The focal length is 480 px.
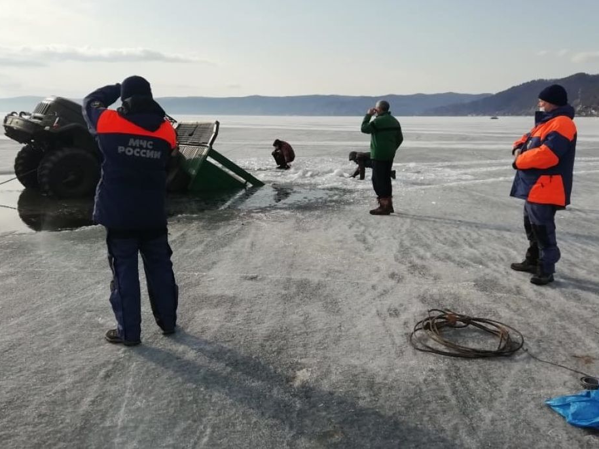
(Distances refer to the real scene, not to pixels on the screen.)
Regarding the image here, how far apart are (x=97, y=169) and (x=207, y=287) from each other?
188 inches

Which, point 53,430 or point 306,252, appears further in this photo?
point 306,252

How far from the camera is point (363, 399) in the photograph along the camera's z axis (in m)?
2.69

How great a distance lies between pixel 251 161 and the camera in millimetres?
14144

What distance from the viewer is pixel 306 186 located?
978 cm

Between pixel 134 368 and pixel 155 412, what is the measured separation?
1.71ft

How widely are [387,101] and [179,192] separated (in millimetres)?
4001

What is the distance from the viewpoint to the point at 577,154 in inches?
646

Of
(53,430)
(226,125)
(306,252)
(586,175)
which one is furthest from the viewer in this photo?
(226,125)

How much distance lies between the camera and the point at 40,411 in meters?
2.50

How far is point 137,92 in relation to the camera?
306 cm

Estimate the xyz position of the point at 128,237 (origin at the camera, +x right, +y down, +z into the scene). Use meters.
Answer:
(-1.14, 0.09, 3.18)

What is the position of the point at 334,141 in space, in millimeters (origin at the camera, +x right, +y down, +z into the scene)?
(1682, -4045, 23494)

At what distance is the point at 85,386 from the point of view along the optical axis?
108 inches

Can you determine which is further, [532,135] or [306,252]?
[306,252]

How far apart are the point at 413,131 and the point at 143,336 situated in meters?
34.2

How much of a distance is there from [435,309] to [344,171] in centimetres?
826

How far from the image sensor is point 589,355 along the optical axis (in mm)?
3212

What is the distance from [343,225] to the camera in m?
6.66

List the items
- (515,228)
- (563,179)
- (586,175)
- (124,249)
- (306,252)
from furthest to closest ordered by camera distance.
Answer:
1. (586,175)
2. (515,228)
3. (306,252)
4. (563,179)
5. (124,249)

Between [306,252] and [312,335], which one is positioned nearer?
[312,335]

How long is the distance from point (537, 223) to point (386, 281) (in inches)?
57.9

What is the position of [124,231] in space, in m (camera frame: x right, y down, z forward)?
(-1.16, 0.05, 3.16)
